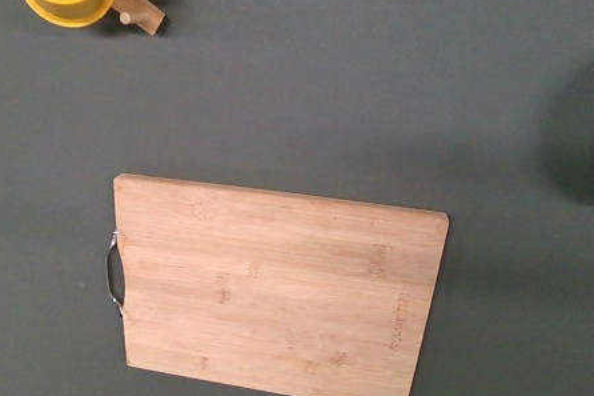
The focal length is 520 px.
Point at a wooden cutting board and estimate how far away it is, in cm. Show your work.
Position in the image: (283, 294)
Edges: (124, 274), (427, 313)
Apparent span = sqrt((427 - 124)^2 + (313 - 274)^2) = 305 px
Physical span: about 32.4 cm
Distance from the camera = focal length * physical span / apparent span = 520 * 32.4 / 305 = 55.2 cm
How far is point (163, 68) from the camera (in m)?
0.480
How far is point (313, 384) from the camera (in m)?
0.581
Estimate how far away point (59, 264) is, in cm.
59.3
